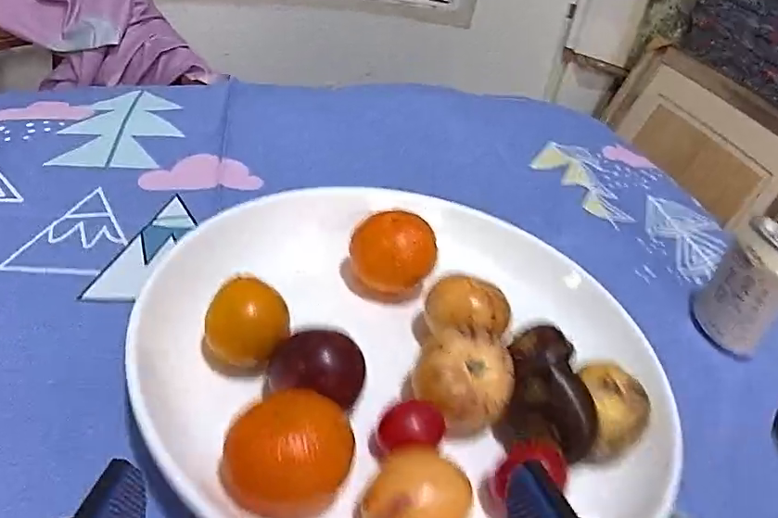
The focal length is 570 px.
Grasp planning: width of the orange fruit at column 288, row 454?
4.2 cm.
Which of the orange fruit at column 288, row 454 and the purple garment is the camera farther from?
The purple garment.
